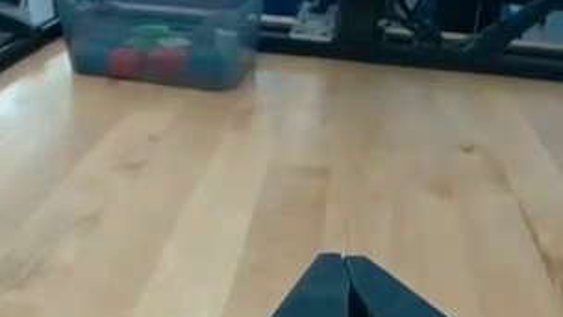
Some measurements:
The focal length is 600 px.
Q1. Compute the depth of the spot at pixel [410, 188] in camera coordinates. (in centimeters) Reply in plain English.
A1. Depth: 45.0 cm.

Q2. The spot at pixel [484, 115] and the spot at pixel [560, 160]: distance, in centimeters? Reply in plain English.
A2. Around 10.1 cm, point to point.

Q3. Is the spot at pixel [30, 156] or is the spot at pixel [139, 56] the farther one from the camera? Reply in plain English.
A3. The spot at pixel [139, 56] is farther.

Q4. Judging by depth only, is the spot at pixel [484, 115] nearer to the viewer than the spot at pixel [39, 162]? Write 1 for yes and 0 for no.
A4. 0

